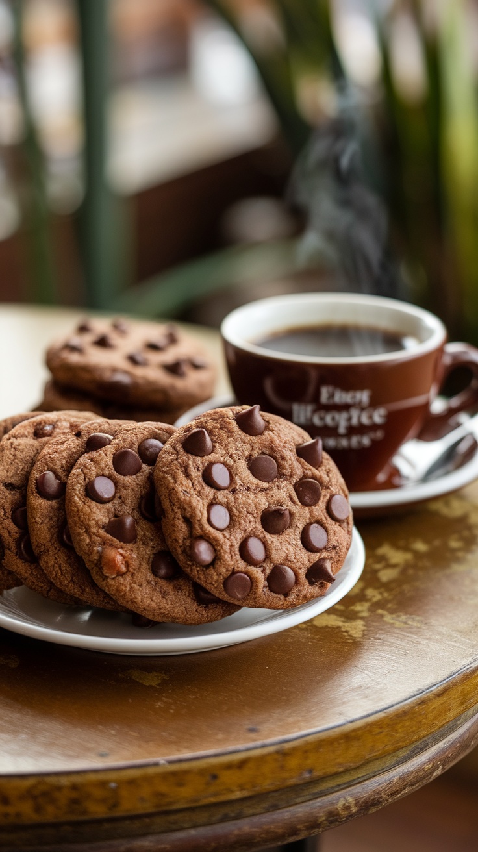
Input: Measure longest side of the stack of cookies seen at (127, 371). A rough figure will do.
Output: 0.07 m
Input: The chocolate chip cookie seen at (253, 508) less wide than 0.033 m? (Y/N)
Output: N
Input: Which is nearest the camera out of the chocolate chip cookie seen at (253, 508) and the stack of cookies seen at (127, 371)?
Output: the chocolate chip cookie
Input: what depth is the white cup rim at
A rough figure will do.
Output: 0.63 m
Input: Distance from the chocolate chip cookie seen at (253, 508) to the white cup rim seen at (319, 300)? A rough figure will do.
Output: 0.18 m
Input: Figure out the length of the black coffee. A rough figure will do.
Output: 0.07 m
